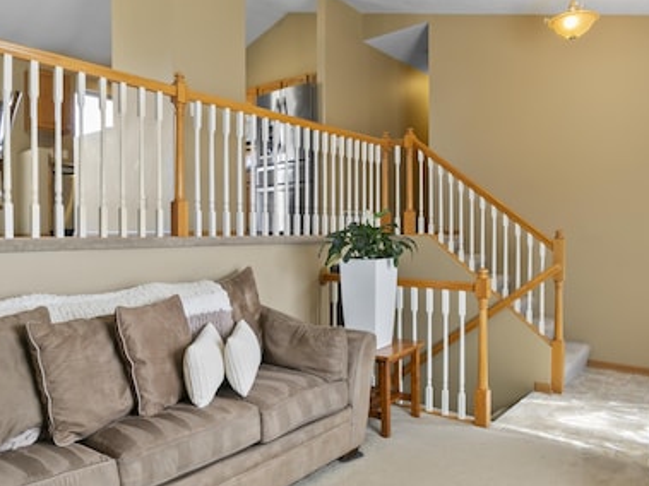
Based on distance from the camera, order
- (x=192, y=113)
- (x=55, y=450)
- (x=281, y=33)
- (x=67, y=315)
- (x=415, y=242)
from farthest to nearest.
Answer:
(x=281, y=33), (x=415, y=242), (x=192, y=113), (x=67, y=315), (x=55, y=450)

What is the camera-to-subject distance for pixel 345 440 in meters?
2.91

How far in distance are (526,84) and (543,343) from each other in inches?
101

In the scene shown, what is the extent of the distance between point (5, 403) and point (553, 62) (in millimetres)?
5352

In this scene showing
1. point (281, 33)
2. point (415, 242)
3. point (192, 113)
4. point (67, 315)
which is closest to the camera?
point (67, 315)

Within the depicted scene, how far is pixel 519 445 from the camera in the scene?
10.7ft

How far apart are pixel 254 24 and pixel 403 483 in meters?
5.60

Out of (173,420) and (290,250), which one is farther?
(290,250)

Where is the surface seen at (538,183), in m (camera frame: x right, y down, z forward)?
(2.02, -0.55, 5.63)

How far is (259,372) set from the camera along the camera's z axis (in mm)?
2868

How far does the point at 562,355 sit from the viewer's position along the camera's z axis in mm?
4472

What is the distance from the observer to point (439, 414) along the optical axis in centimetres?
386

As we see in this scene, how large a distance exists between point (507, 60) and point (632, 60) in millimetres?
1065

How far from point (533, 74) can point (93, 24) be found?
4499mm

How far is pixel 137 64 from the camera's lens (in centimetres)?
493

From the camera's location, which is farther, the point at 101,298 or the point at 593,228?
the point at 593,228

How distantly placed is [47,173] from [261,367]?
3.69 metres

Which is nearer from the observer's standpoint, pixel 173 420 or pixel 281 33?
pixel 173 420

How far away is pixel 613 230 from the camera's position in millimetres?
5284

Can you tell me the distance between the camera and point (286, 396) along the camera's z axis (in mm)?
2597

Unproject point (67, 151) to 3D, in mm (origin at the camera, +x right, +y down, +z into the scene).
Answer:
(-2401, -848, 5376)

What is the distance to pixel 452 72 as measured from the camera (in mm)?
6000

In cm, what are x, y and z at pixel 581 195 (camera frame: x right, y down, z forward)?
(234, -42, 543)
